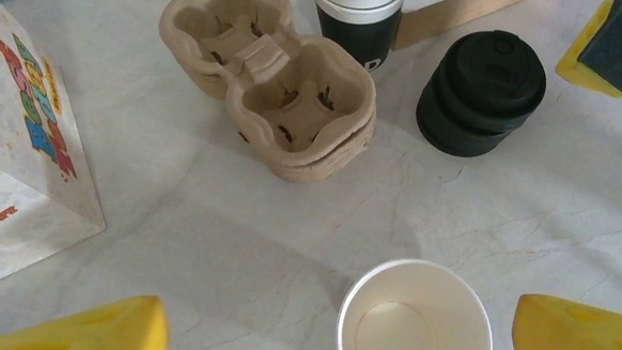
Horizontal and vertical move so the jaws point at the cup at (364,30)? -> Right 0.025 metres; up 0.013 metres
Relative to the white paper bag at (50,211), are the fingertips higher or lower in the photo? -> Lower
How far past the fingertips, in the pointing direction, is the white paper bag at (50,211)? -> ~0.198 metres
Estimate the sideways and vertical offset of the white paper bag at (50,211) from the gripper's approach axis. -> Left 0.216 metres; down 0.101 metres
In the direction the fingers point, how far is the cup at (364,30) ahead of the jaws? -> ~0.310 metres
